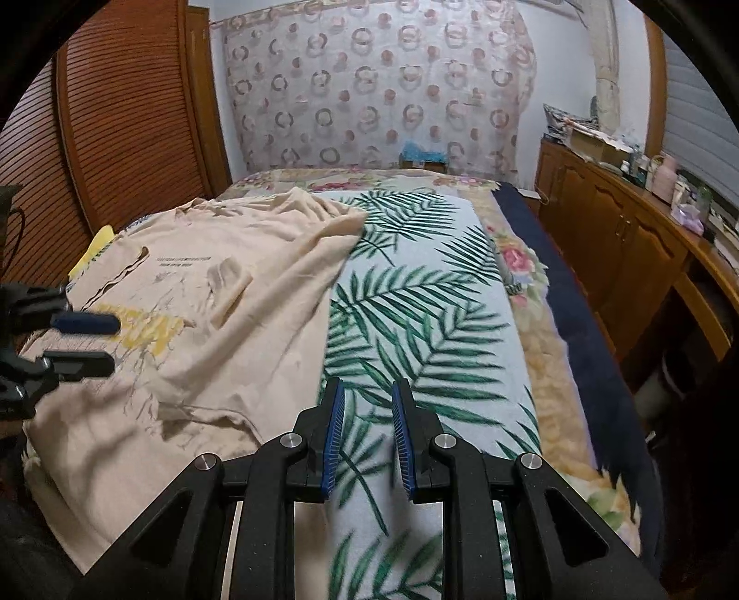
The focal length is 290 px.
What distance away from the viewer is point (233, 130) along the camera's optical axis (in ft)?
5.736

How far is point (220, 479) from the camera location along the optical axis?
0.063m

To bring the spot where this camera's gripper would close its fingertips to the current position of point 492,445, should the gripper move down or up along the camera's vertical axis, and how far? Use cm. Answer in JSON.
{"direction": "down", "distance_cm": 3.9}

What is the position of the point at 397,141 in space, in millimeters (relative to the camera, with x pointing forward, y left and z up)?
(1748, -214, 1212)

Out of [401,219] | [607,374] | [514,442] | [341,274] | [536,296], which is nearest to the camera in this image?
[514,442]

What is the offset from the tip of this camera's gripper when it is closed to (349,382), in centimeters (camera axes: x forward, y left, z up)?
(5.1, 1.3, -0.9)

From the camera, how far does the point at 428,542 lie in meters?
0.109

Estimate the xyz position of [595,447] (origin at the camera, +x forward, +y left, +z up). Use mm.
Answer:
(359, -421, -250)

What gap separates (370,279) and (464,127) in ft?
6.409

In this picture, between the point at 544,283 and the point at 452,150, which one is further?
the point at 452,150

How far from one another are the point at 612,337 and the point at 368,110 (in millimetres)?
1994

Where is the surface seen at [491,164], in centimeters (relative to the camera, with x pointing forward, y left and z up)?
(173.0, -89.8, 107.5)

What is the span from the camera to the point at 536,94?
1.315 m

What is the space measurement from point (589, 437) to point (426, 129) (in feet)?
6.472

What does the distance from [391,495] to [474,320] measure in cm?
14.1

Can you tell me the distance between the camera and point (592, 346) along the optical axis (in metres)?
0.526

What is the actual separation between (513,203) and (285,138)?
1.684 meters

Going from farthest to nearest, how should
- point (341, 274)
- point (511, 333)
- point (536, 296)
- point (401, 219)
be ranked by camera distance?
point (536, 296)
point (401, 219)
point (341, 274)
point (511, 333)

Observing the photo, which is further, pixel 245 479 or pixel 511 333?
pixel 511 333

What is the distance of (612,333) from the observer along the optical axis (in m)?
0.938

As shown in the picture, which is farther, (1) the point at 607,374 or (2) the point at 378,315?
(1) the point at 607,374

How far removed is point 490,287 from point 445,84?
1.952m

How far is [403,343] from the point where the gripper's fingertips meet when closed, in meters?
0.076

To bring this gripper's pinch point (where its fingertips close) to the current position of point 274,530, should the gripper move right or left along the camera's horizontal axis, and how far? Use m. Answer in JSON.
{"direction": "left", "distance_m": 0.021}

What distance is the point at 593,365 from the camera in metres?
0.489

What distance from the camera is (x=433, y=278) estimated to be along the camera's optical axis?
9.83 inches

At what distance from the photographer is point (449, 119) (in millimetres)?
1577
